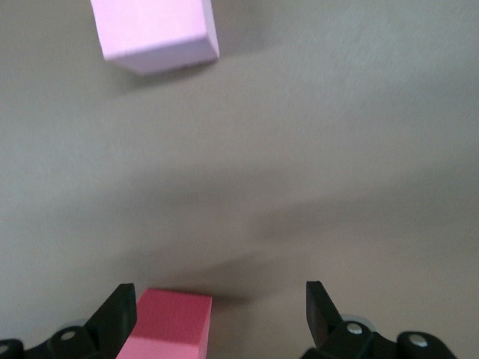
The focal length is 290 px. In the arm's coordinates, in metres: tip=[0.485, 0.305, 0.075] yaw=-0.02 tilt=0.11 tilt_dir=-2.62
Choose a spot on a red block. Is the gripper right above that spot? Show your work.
Red block: pixel (166, 327)
Where the gripper would land: (236, 235)
Error right in the image ≈ -0.049 m
Error up in the image ≈ -0.056 m
Image right, in the arm's axes = (cos(yaw), sin(yaw)) = (cos(-0.02), sin(-0.02)) = (1.000, -0.020)
Image up, in the arm's axes = (-sin(yaw), cos(yaw)) = (0.020, 1.000)
Move = error right × image right + error up × image up = -0.049 × (1.000, -0.020) + (-0.056) × (0.020, 1.000) = (-0.050, -0.055) m
Target = tip + move = (0.485, 0.305) + (-0.050, -0.055) = (0.435, 0.250) m
Length of the move = √((-0.050)² + (-0.055)²) = 0.074 m
Lined up (within 0.02 m)? 0.074 ≥ 0.02, so no
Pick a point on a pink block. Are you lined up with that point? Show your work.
Pink block: pixel (156, 31)
Where the gripper would land: (236, 235)
Error right in the image ≈ -0.036 m
Error up in the image ≈ 0.141 m
Image right, in the arm's axes = (cos(yaw), sin(yaw)) = (cos(-0.02), sin(-0.02)) = (1.000, -0.020)
Image up, in the arm's axes = (-sin(yaw), cos(yaw)) = (0.020, 1.000)
Move = error right × image right + error up × image up = -0.036 × (1.000, -0.020) + 0.141 × (0.020, 1.000) = (-0.033, 0.142) m
Target = tip + move = (0.485, 0.305) + (-0.033, 0.142) = (0.452, 0.447) m
Length of the move = √((-0.033)² + 0.142²) = 0.146 m
Lined up (within 0.02 m)? 0.146 ≥ 0.02, so no
